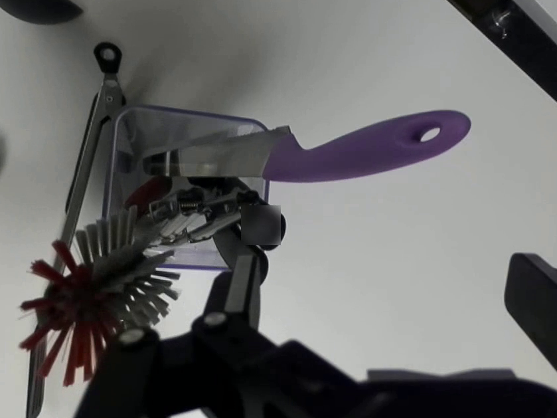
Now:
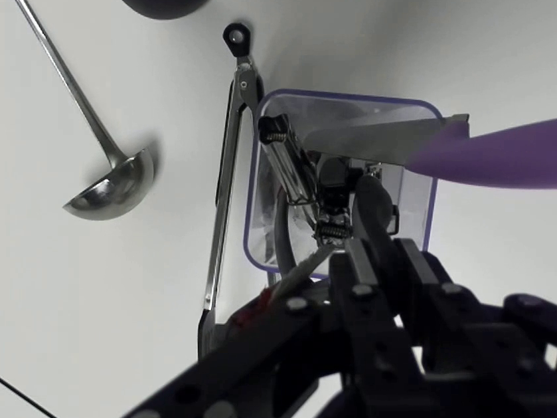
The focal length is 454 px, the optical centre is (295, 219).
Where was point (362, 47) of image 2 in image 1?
[221, 87]
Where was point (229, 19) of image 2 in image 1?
[99, 38]
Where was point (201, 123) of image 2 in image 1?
[56, 129]
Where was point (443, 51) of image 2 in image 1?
[285, 102]
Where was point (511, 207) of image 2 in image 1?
[331, 232]
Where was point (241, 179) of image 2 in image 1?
[95, 189]
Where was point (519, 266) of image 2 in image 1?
[336, 280]
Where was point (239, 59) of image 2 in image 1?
[107, 75]
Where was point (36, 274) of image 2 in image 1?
out of view
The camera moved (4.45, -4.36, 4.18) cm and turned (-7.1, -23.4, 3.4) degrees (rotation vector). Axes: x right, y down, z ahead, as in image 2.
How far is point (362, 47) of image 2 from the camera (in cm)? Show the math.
Match in image 1: (221, 87)
Lens distortion: small
Without the rotation = (221, 87) rotated by (7.1, 23.4, -3.4) degrees = (400, 20)
Disparity in x = 400 - 362 = 38 px
Pixels from centre = 400 - 295 = 105 px
Depth = (focal length * move right - pixels from centre * move ahead) / disparity = (454 * 4.45 - 105 * 4.18) / 38 = (2020.3 - 438.9) / 38 = 1581.4 / 38 = 41.6 cm
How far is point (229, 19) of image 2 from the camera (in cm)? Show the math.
Match in image 1: (99, 38)
Lens distortion: small
Without the rotation = (99, 38) rotated by (7.1, 23.4, -3.4) degrees = (279, -5)
Disparity in x = 279 - 229 = 50 px
Pixels from centre = 279 - 295 = -16 px
Depth = (focal length * move right - pixels from centre * move ahead) / disparity = (454 * 4.45 - (-16) * 4.18) / 50 = (2020.3 - (-66.88)) / 50 = 2087.18 / 50 = 41.7 cm
